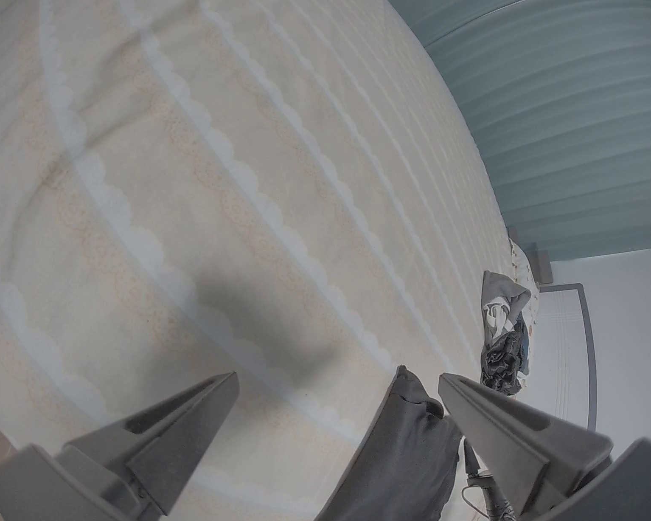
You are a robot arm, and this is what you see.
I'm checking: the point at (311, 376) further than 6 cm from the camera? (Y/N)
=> Y
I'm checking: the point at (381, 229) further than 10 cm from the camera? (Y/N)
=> Y
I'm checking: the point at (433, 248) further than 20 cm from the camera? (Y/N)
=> Y
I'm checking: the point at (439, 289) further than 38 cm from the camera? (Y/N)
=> N
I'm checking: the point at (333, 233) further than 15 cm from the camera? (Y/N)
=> Y
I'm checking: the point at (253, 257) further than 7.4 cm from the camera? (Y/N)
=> Y
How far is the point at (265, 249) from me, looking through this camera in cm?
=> The image puts the point at (265, 249) at a depth of 14.3 cm.
